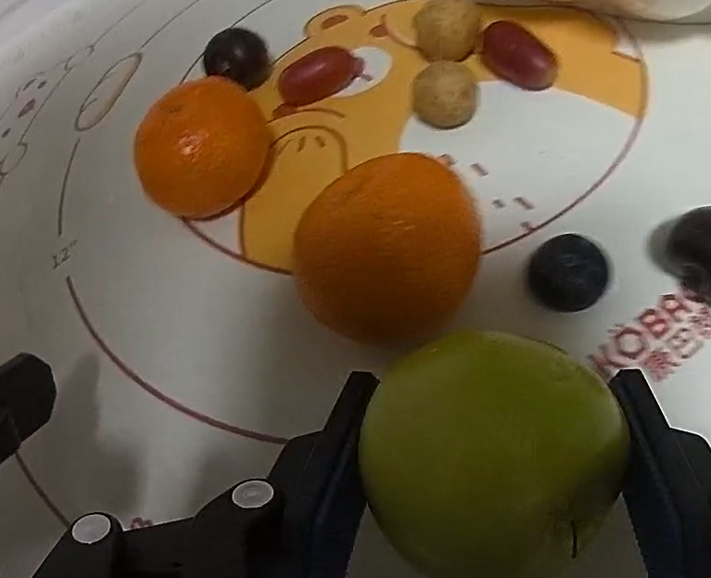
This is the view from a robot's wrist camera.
Operator: Which one's further back, the green apple located at 493,464 or the oranges located at 387,248?
Robot: the oranges
Operator: From the viewpoint of this shot, is point 405,296 under 90 mm away? Yes or no?
Robot: no
Operator: Range to point 101,385?
Robot: around 166 mm
Operator: For this image, determine the depth of point 241,507.
Robot: around 79 mm
Operator: I'm trying to tell which is farther from the camera, point 221,68 or point 229,341.
Robot: point 221,68
Operator: How far is the green apple located at 493,464 located from the oranges located at 387,248?
Robot: around 56 mm
